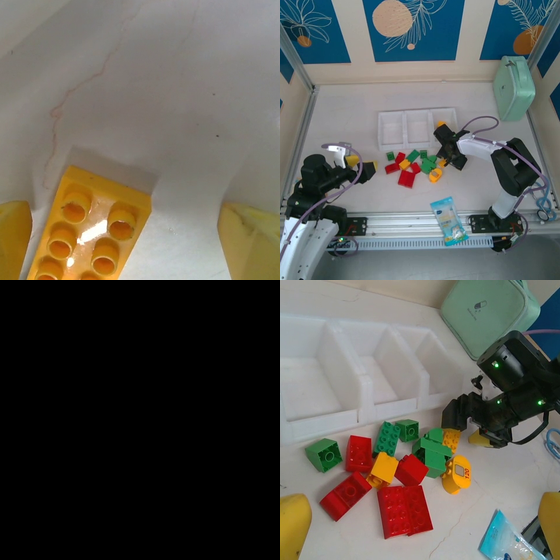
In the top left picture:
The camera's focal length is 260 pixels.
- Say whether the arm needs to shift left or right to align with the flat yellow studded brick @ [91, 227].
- My answer: left.
